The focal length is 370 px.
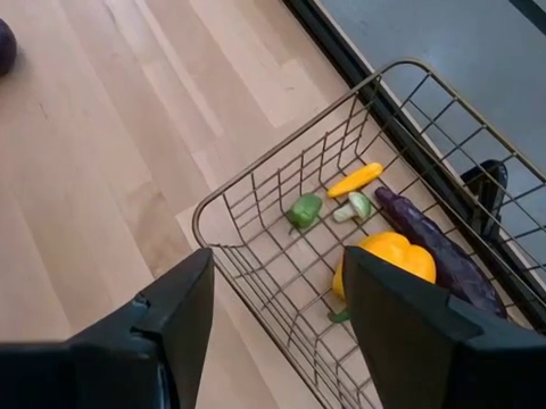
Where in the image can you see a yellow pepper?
[389, 260]

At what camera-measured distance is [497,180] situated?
1.182 ft

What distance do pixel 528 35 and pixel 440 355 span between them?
5.947ft

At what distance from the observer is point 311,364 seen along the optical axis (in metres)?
0.351

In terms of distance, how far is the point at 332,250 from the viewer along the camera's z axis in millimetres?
378

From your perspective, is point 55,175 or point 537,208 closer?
point 55,175

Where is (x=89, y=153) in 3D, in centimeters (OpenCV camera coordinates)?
(-20.5, -5.7, 39.3)

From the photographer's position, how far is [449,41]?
1.461m

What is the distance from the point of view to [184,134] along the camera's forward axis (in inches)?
15.94

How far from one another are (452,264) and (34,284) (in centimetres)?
39.9

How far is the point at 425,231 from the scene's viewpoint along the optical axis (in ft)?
1.155

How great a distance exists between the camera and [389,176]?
1.312 feet

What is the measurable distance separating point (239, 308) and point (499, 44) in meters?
1.572

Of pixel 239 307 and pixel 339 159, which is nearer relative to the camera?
pixel 239 307

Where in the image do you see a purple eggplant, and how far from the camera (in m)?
[440,260], 0.339 m

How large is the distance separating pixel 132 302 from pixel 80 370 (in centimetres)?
3.6

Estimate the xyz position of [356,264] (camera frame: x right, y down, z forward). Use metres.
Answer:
(0.021, 0.015, 0.096)

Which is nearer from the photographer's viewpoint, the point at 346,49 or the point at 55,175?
the point at 55,175

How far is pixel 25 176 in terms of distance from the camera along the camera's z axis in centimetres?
38.2
